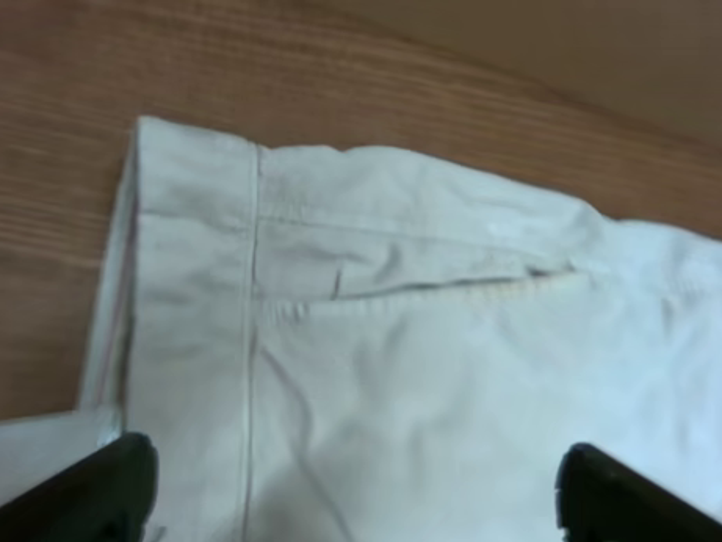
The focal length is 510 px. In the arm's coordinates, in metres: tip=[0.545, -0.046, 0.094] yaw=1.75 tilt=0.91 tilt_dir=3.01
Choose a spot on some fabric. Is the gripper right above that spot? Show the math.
Fabric: pixel (411, 323)
Going straight down, the gripper lands at: (256, 478)
Offset right in the picture ≈ 0.063 m
Offset up in the picture ≈ 0.065 m
Picture right, in the arm's axes = (cos(yaw), sin(yaw)) = (cos(1.75), sin(1.75)) = (-0.178, 0.984)
Picture up, in the arm's axes = (-sin(yaw), cos(yaw)) = (-0.984, -0.178)
Move = offset right · picture right + offset up · picture up = 0.063 · (-0.178, 0.984) + 0.065 · (-0.984, -0.178) = (-0.075, 0.050) m
New position = tip + move = (0.545, -0.046) + (-0.075, 0.050) = (0.470, 0.004) m
Length of the move = √((-0.075)² + 0.050²) = 0.090 m
Lined up (within 0.02 m)? 0.090 ≥ 0.02, so no
